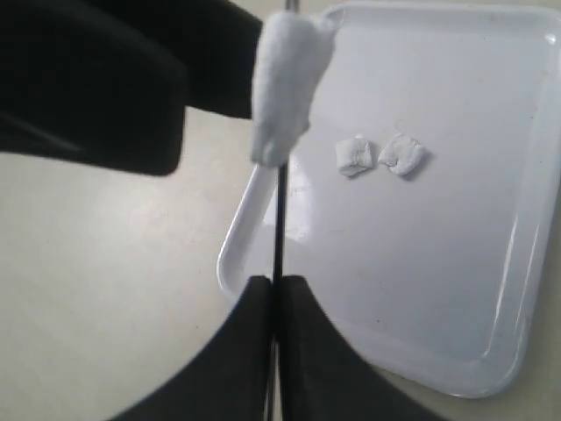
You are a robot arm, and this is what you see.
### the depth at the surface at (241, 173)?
34.6 cm

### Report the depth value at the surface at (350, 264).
28.8 cm

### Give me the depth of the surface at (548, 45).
29.4 cm

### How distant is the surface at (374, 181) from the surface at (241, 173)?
10.7 cm

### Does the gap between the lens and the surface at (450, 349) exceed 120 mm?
Yes

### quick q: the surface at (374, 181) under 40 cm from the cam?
Yes

